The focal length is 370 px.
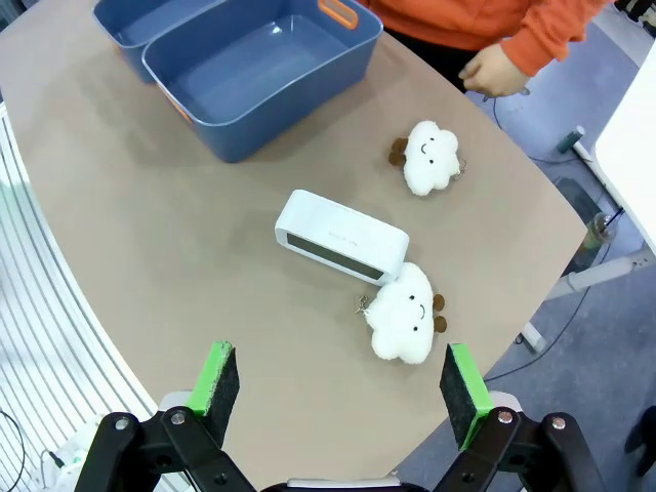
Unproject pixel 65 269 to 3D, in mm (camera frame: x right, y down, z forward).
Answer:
(-466, 28, 543)

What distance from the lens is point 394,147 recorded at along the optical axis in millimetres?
465

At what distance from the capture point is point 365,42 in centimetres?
40.7

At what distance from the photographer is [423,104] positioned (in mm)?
503

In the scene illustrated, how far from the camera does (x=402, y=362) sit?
406 mm

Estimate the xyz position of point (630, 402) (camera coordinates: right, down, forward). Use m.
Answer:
(1.439, 0.710, 1.243)

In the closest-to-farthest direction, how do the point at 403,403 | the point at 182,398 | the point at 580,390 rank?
the point at 182,398 → the point at 403,403 → the point at 580,390

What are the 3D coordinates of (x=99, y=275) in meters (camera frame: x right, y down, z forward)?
(-0.286, 0.028, 0.404)

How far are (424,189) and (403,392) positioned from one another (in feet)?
0.790

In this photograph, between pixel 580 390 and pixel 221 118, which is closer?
pixel 221 118

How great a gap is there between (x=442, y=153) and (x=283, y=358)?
30.9 centimetres

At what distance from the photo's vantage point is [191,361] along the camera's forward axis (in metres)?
0.389

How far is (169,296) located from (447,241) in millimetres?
343

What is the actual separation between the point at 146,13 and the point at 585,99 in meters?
2.211

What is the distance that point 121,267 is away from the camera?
0.410 m

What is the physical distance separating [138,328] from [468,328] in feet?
1.291

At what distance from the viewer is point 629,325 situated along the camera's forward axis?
134.3 centimetres

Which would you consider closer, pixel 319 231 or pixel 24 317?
pixel 319 231

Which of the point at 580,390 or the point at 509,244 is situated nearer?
the point at 509,244

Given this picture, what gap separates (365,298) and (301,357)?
97 millimetres

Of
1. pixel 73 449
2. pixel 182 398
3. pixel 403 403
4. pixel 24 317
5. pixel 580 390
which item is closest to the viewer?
pixel 182 398

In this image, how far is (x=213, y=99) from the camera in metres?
0.467

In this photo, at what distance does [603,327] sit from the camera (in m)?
1.333
